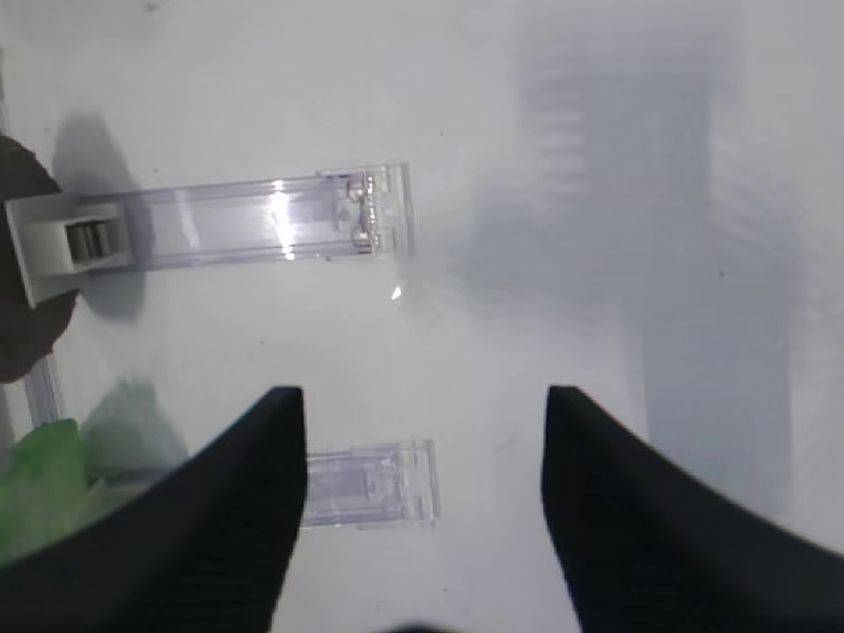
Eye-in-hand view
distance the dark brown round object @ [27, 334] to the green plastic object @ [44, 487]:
0.058m
